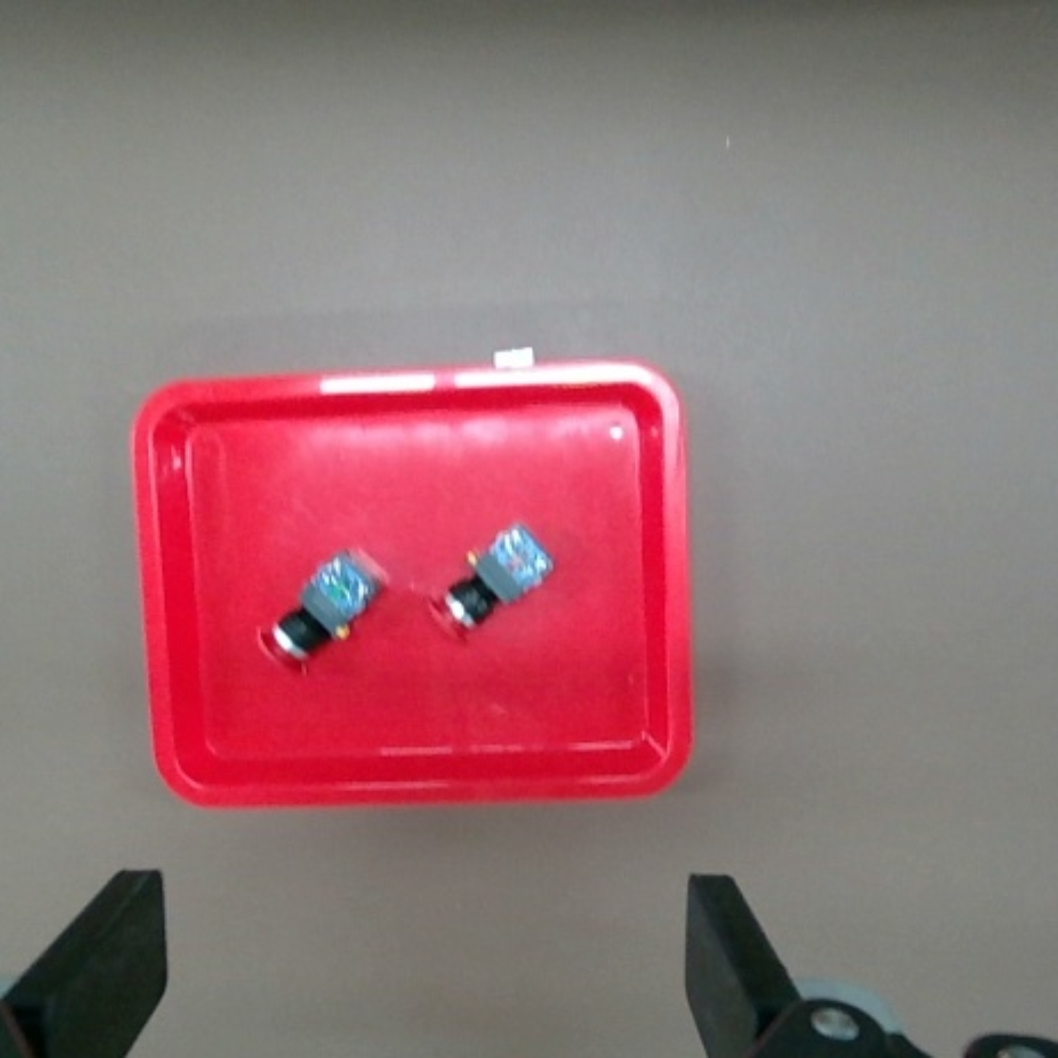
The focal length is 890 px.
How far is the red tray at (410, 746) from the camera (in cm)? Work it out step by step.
Real span ≈ 32.9 cm
Opposite edges: (143, 592), (689, 577)
Span in pixels = √((689 − 143)² + (592 − 577)²) = 546 px
Distance = focal length × real span / span in pixels = 890 × 32.9 / 546 = 53.6 cm
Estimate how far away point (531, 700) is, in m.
0.56
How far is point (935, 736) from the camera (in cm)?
55.7
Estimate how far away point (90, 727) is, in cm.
58.0
